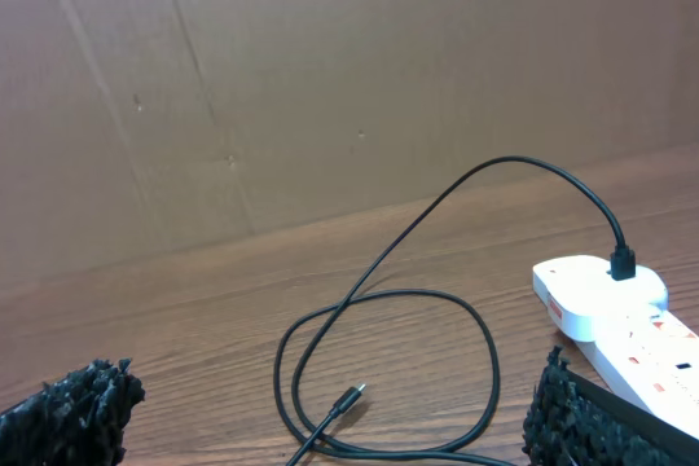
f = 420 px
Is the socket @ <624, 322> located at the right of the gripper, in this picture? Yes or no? Yes.
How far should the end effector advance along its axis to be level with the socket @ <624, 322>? Approximately 6 in.
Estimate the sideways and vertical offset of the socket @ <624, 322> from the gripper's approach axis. 8 in right and 4 in down.
